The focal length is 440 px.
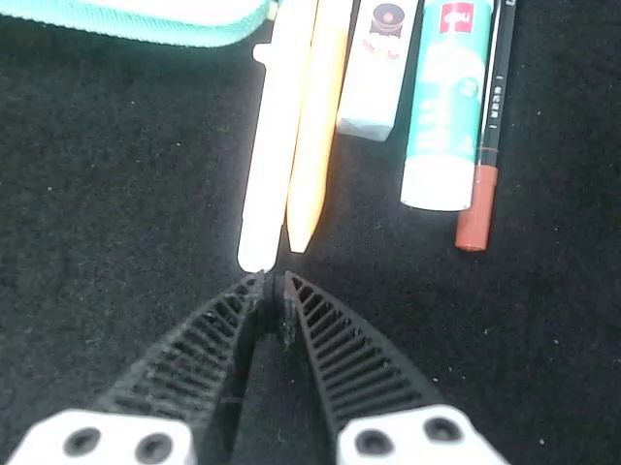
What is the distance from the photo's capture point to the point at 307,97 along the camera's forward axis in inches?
5.64

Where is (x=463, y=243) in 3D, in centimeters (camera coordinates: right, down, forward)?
(5.1, 0.6, 14.2)

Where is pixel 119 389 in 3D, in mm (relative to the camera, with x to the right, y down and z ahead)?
(-36, 32, 86)

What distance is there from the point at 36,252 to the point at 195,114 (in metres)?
0.067

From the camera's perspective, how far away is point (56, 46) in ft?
0.481

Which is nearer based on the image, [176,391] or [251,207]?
[176,391]

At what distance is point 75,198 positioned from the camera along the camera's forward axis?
14.3 centimetres

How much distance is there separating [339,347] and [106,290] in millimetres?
82

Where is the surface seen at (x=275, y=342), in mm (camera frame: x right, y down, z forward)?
(-9, 37, 139)

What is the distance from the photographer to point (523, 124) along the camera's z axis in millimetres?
149

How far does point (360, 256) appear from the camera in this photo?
0.144 metres

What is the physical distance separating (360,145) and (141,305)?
88 millimetres

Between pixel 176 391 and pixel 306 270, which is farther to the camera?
pixel 306 270

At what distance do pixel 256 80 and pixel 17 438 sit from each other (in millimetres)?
137

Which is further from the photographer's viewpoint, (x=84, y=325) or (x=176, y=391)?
(x=84, y=325)

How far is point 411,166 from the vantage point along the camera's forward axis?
0.141 metres

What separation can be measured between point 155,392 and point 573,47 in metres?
0.166

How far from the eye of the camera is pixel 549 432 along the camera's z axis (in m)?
0.139

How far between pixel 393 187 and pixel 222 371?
8.4 cm

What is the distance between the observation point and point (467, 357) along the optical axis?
0.139 meters

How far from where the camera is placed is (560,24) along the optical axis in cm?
15.1
